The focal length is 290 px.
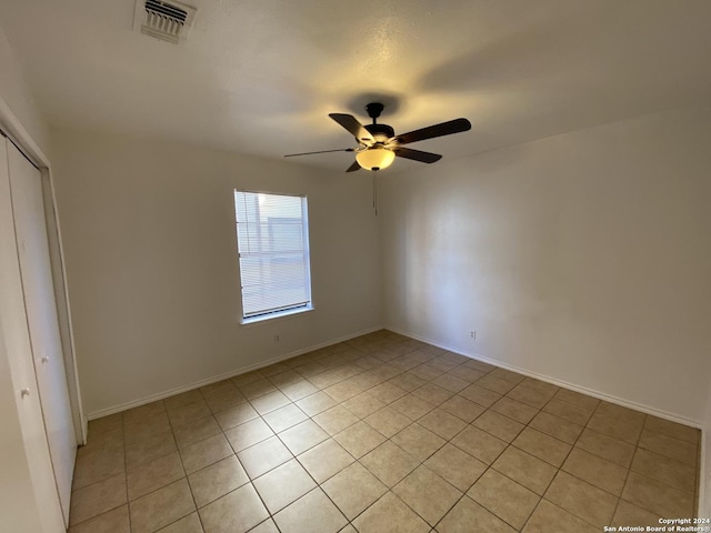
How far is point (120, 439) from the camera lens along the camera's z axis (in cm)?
230

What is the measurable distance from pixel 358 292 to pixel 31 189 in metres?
3.48

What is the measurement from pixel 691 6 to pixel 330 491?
3023 mm

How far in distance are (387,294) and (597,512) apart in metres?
3.36

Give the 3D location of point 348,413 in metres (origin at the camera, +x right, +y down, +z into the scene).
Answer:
(-0.06, 1.32, 2.59)

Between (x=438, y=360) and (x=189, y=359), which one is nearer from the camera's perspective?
(x=189, y=359)

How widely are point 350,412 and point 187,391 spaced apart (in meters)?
1.75

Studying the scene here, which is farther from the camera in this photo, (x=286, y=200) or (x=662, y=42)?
(x=286, y=200)

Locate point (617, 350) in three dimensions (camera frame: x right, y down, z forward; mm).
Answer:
(2375, 762, 2613)

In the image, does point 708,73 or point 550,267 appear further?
point 550,267

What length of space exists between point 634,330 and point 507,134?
2.08 m

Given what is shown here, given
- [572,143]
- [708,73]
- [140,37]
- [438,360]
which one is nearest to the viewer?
[140,37]

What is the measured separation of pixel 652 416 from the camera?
8.00ft

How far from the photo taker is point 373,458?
207 cm

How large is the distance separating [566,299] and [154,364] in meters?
4.12

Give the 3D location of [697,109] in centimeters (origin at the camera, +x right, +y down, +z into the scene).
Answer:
(254, -117, 214)

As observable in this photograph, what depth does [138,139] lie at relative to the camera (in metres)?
2.63

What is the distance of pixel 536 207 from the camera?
9.78ft

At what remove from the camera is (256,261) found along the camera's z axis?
3445mm

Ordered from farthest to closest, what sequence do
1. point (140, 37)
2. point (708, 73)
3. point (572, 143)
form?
point (572, 143) > point (708, 73) > point (140, 37)

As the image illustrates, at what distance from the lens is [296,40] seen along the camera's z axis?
1.38 meters

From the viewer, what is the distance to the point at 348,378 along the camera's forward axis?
322cm

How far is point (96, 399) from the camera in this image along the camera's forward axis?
2.56 metres
